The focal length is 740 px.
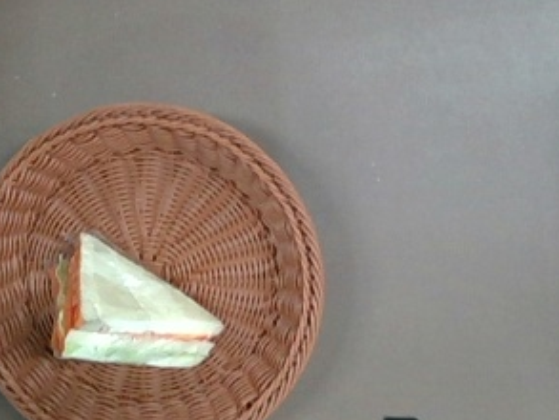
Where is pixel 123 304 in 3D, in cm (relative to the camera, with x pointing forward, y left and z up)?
(55.3, 11.8, -7.1)

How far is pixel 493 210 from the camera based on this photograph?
0.65m

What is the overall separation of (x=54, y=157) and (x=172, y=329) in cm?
17.1

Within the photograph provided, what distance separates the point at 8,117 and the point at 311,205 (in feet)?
0.91

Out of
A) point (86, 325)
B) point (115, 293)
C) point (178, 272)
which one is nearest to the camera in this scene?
point (86, 325)

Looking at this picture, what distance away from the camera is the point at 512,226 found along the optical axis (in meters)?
0.65

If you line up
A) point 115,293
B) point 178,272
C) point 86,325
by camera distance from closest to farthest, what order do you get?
point 86,325 → point 115,293 → point 178,272

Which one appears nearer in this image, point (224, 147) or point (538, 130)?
point (224, 147)

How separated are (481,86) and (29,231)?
1.339ft

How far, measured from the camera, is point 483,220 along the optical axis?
0.65m

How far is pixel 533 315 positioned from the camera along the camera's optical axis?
660 millimetres

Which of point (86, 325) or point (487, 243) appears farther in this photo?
point (487, 243)

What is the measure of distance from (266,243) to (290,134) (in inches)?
3.81

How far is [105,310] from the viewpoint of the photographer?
21.10 inches

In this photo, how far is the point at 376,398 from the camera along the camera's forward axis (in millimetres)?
662

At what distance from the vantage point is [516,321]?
66.0 centimetres

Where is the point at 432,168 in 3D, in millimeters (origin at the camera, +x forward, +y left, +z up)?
(649, -130, 36)

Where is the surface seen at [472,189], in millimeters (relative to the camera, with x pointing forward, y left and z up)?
(651, -165, 18)

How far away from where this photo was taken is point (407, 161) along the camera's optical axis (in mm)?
648

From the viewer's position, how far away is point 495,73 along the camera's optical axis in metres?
0.64

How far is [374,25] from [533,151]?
173 mm

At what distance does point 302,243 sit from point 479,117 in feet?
0.64

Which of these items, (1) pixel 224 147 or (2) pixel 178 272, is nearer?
(1) pixel 224 147
